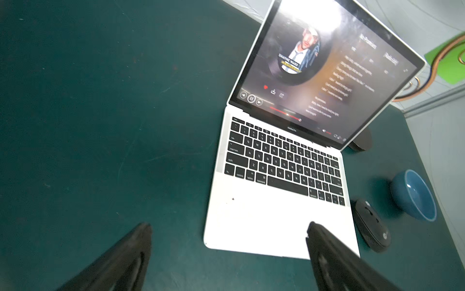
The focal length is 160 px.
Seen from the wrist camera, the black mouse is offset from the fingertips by 28.7 cm to the right.
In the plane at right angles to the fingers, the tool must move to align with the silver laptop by 15.4 cm to the right and 7.0 cm up.
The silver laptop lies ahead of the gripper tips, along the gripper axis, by 21.4 cm.
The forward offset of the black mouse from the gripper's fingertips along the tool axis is 14.7 cm.
